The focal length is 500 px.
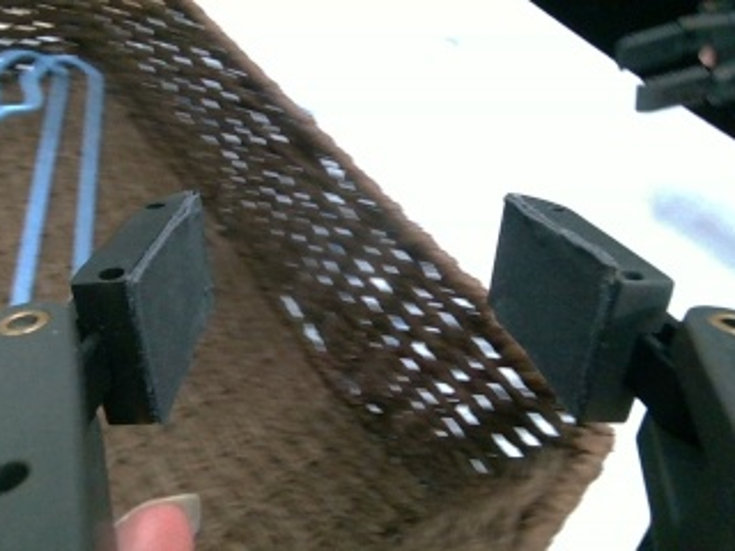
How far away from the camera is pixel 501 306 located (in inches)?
4.86

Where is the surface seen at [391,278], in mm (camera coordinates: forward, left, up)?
(190, -9, -1)

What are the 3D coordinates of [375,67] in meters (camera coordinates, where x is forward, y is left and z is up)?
(0.445, -0.006, 0.186)

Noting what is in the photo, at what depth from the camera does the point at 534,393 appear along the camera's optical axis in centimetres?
16.1

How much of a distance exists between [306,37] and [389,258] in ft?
1.092

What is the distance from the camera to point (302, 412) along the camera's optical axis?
0.241 metres

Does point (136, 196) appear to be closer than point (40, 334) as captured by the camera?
No

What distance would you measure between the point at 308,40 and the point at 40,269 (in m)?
0.310

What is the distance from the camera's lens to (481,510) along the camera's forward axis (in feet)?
0.539

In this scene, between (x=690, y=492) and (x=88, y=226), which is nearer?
(x=690, y=492)

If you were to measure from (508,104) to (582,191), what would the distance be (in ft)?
0.364

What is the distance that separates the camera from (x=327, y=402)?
0.814ft

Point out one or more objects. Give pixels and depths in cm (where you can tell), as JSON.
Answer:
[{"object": "basket wall", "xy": [377, 301], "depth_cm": 20.2}, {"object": "hangers", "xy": [47, 127]}]

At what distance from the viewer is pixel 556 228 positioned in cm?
10.0

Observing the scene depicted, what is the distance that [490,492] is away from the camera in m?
0.176

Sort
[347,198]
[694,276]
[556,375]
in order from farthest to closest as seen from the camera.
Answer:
[694,276]
[347,198]
[556,375]

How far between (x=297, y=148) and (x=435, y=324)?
87mm

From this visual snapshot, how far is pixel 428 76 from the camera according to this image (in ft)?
1.514
